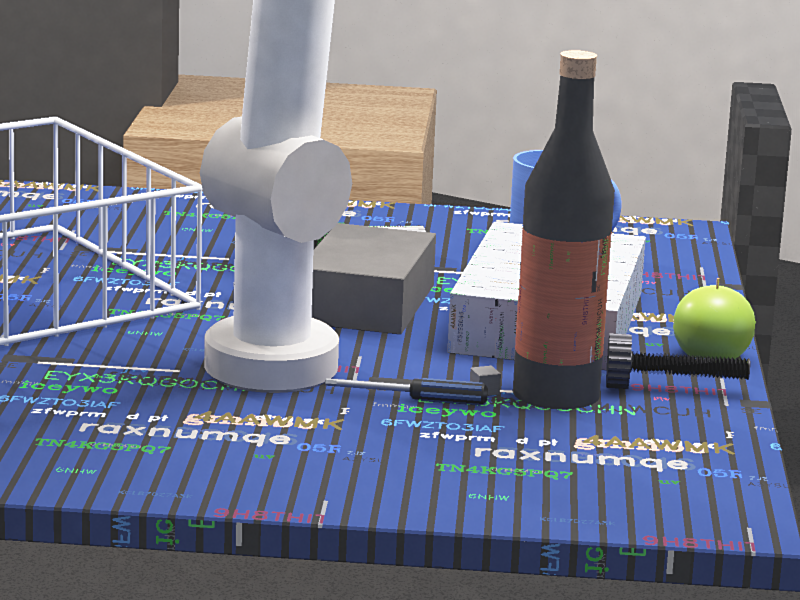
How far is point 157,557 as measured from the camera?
11.846 feet

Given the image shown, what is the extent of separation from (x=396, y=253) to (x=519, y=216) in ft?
0.668

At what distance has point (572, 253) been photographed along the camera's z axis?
1966mm

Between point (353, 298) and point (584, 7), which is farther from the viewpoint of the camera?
point (584, 7)

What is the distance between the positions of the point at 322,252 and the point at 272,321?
0.696ft

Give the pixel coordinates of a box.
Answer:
(371, 277)

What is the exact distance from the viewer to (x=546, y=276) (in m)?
1.977

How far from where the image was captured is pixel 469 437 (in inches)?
76.47

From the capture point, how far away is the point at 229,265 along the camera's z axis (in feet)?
7.702

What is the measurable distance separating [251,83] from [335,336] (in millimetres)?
241

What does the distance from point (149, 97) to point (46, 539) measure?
7.052 ft

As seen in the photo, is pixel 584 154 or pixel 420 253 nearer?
pixel 584 154

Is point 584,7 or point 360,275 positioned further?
point 584,7

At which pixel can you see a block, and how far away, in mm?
(487, 378), 2028 mm

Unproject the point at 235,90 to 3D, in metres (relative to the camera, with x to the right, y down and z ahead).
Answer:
(-0.280, -0.356, 3.997)

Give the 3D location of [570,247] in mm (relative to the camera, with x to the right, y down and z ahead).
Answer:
(142, -44, 1964)

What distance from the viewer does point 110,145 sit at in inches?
90.62

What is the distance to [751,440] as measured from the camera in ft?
6.436

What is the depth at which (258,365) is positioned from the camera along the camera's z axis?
6.590 feet
